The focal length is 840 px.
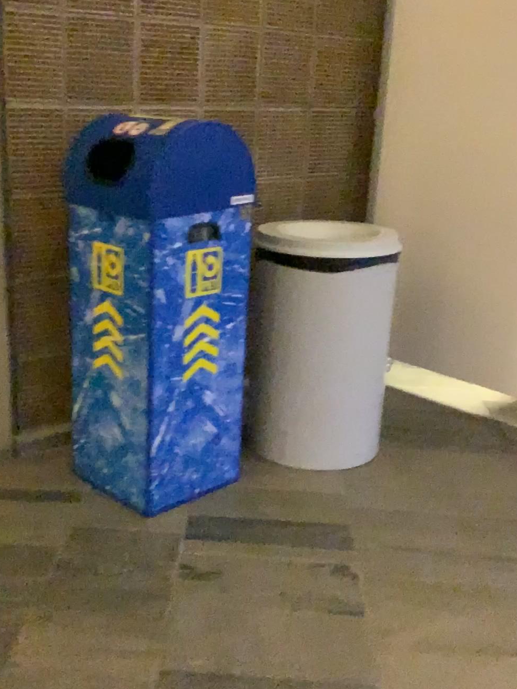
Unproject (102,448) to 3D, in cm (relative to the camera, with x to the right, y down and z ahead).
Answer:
(-45, 30, 242)

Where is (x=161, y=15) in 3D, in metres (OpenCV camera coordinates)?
(-0.30, -1.02, 2.60)

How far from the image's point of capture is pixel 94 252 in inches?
89.7

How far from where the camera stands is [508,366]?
9.79 ft

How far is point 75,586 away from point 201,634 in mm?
345

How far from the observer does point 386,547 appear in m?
2.27

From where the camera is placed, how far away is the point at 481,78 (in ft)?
9.48

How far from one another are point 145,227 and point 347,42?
148 cm

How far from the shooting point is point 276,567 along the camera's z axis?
214cm

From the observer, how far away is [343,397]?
8.55 ft

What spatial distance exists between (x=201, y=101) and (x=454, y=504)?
1.52m

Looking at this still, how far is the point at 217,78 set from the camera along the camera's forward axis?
9.22ft

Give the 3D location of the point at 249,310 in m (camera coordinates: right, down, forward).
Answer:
(-0.03, -0.12, 2.90)

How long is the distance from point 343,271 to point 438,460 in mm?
771

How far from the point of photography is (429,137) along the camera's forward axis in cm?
308

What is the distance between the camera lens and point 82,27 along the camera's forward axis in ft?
7.98

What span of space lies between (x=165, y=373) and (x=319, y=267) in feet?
1.98

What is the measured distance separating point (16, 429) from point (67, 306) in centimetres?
44

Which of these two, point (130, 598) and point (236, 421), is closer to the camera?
point (130, 598)
